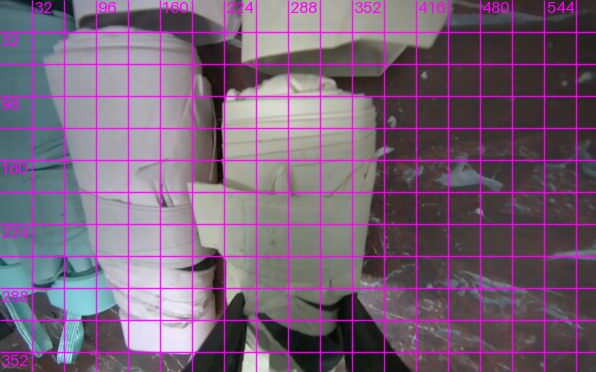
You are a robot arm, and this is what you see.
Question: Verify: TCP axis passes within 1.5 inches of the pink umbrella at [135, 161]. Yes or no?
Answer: No.

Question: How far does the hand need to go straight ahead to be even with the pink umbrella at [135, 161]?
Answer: The pink umbrella at [135, 161]: 0.7 inches.

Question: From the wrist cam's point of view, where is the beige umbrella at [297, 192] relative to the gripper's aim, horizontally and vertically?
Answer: Adjust 0.0 inches to the right and 2.1 inches up.

